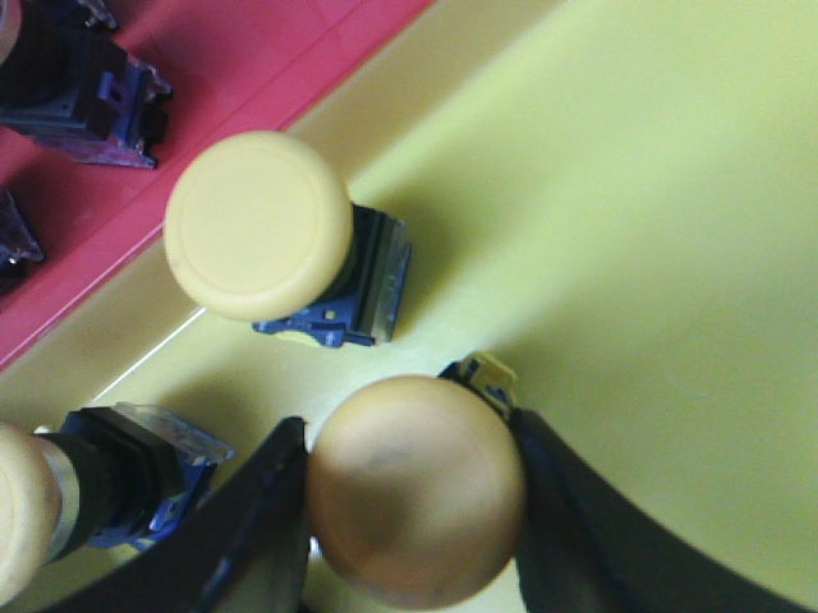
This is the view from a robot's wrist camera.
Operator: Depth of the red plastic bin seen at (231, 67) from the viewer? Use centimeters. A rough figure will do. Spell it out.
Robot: Twenty-two centimetres
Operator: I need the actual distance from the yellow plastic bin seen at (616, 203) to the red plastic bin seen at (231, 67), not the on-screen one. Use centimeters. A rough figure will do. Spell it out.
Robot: Fourteen centimetres
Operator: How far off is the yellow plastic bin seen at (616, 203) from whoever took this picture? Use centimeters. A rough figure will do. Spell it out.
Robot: Nineteen centimetres
